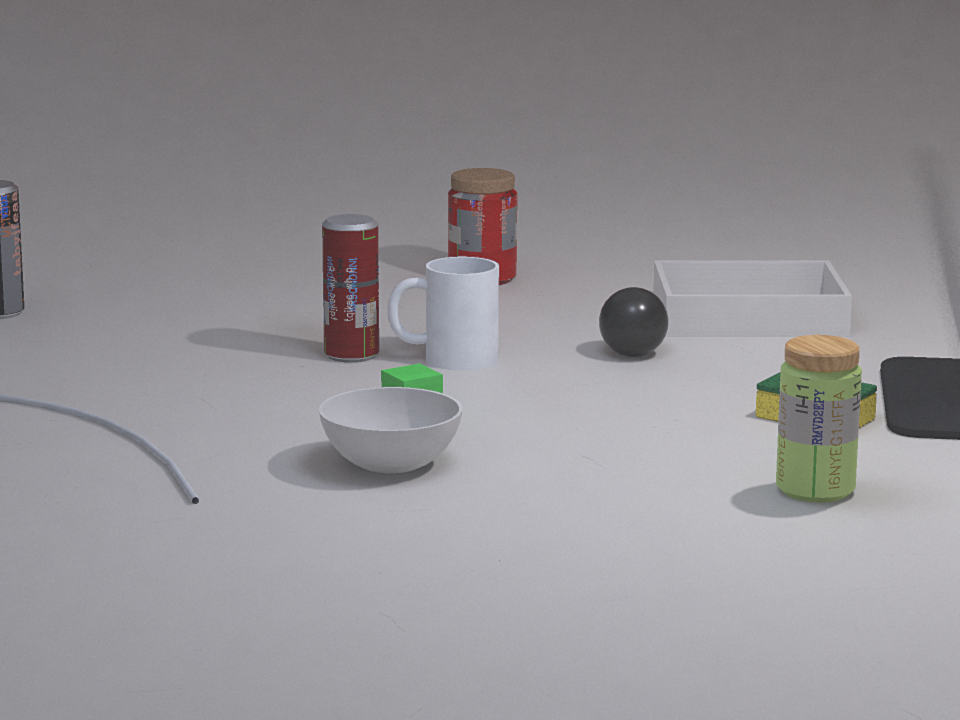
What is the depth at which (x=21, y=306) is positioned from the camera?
2422 millimetres

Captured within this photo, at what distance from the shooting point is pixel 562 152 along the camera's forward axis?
322.3 centimetres

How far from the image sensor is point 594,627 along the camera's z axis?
1660 millimetres

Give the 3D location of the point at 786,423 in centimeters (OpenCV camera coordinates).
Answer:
(24.3, 5.0, 189.7)

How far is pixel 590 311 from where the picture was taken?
245.1 cm

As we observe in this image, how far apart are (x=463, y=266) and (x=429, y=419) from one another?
0.30 meters

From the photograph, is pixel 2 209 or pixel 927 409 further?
pixel 2 209

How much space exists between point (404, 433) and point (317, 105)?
1688 millimetres

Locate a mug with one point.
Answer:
(455,312)

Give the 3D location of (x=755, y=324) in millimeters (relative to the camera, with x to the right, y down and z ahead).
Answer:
(272, -35, 2359)

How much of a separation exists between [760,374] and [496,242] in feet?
1.31

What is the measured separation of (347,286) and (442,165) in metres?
0.91

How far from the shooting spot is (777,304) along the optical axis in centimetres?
235.3

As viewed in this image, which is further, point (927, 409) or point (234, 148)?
point (234, 148)

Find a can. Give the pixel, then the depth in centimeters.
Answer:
(350, 287), 224.6 centimeters

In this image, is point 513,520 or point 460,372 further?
point 460,372

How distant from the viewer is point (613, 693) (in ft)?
5.10

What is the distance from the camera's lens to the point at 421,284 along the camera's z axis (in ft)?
7.38

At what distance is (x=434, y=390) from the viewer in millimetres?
2099
